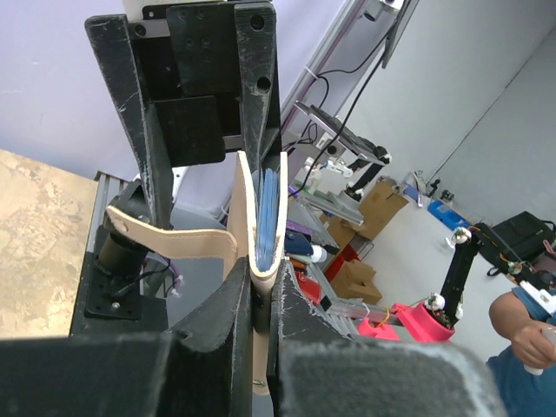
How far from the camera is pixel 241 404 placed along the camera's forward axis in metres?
0.081

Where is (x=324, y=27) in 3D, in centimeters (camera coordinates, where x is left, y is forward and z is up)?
(-8.6, 71.0, 38.9)

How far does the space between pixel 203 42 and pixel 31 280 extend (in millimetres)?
414

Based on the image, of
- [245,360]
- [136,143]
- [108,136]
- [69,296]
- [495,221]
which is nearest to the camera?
[245,360]

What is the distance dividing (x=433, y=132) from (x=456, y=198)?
22.73 inches

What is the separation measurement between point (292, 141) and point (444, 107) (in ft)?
7.515

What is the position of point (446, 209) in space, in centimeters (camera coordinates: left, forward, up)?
(-129.5, 268.5, 1.2)

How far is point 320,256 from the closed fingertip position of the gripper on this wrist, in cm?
77.2

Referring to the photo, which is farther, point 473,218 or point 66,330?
point 473,218

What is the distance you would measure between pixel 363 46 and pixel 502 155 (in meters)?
2.408

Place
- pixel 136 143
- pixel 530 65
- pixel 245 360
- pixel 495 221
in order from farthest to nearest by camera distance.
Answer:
pixel 530 65 → pixel 495 221 → pixel 136 143 → pixel 245 360

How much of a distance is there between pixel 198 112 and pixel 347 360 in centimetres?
21.4

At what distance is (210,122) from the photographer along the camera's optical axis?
226 millimetres

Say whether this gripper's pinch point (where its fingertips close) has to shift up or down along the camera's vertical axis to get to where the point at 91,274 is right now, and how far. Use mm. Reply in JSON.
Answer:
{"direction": "down", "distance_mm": 66}

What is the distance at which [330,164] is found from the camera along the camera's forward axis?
1.482 metres

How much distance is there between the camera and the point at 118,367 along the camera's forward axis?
31 millimetres

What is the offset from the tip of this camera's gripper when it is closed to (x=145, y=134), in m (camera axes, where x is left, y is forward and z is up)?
(0.068, 0.038, 0.067)

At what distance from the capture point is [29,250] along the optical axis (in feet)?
1.544

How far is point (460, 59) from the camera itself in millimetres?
2460

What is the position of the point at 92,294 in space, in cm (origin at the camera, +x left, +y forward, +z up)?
(26.0, 45.6, -11.4)

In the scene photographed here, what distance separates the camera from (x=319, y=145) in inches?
35.22

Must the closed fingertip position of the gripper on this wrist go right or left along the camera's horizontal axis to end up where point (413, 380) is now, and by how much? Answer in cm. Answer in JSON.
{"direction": "right", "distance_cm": 2.0}

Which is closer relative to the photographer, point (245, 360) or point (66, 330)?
point (245, 360)

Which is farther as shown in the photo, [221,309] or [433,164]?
[433,164]

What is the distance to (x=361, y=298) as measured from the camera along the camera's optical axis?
2.722m

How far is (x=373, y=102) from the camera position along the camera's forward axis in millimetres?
2430

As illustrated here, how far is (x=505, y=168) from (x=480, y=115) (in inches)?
21.55
